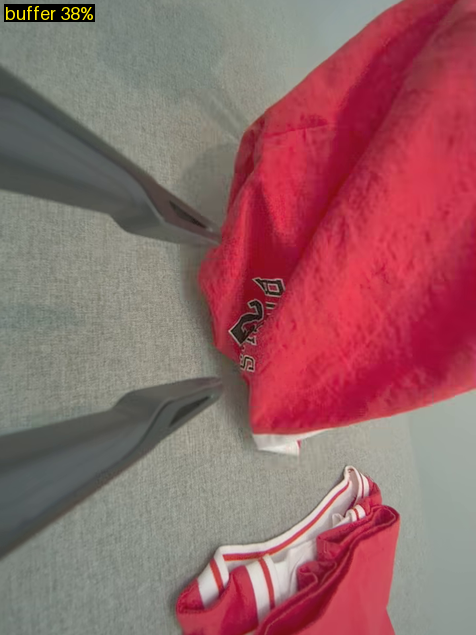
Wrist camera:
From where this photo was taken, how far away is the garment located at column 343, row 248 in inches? The camera is separated from the garment located at column 343, row 248 by 5.6 inches.
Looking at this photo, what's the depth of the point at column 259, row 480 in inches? The estimated depth of the point at column 259, row 480 from the camera is 8.3 inches.
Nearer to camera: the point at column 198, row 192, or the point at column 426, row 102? Checking the point at column 198, row 192 against the point at column 426, row 102, the one with less depth is the point at column 426, row 102.
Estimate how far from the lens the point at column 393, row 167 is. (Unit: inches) The distance from the camera to the point at column 393, row 167 is 5.0 inches.
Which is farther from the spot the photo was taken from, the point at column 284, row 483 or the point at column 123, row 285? Looking at the point at column 284, row 483 and the point at column 123, row 285, the one further back is the point at column 284, row 483.
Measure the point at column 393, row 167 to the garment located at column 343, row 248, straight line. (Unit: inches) Straight-line distance, the point at column 393, row 167 to the garment located at column 343, row 248: 1.4 inches.
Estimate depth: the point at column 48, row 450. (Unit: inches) By my estimate, the point at column 48, row 450 is 2.5 inches from the camera.
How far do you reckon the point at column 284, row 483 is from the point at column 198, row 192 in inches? A string stretched from the point at column 284, row 483 to the point at column 198, row 192 would measure 8.1 inches.
